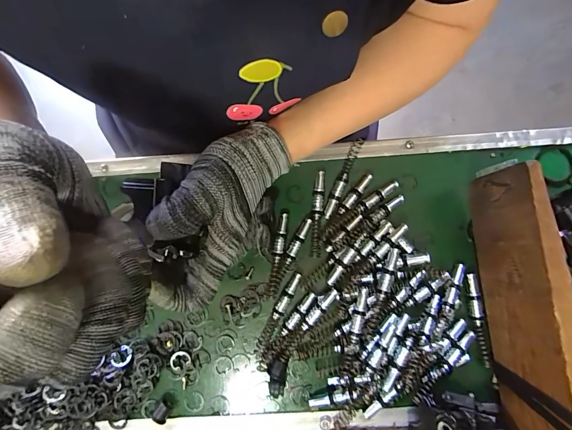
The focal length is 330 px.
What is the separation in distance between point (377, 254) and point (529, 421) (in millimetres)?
169

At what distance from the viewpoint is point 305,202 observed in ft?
1.13

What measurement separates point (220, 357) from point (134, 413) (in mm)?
96

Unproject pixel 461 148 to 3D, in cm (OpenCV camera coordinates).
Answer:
(17.7, -6.7, 33.4)

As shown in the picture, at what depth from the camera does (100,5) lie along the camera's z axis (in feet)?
0.54

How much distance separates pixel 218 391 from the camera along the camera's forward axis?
1.067ft

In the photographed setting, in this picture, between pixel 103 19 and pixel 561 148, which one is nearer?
pixel 103 19

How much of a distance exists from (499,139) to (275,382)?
1.062 feet

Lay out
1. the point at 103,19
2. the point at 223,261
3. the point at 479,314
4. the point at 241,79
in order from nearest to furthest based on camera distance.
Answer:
the point at 103,19
the point at 241,79
the point at 223,261
the point at 479,314

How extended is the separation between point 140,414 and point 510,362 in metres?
0.34

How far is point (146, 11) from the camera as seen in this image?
0.547ft

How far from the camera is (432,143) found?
1.108ft

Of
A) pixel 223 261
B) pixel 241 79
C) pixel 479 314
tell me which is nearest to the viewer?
pixel 241 79

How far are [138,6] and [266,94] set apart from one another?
8.5 cm

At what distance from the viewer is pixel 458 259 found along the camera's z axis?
1.061ft

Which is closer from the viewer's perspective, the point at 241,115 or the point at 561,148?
the point at 241,115

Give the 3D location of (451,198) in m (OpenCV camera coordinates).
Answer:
(0.167, -0.017, 0.334)

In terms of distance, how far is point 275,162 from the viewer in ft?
0.80

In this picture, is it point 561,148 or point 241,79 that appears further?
point 561,148

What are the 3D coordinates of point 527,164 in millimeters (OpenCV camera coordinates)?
(172, -36, 236)

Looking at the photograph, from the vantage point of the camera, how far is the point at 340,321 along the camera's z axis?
12.46 inches

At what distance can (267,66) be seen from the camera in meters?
0.20

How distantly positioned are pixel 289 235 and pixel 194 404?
0.617 ft
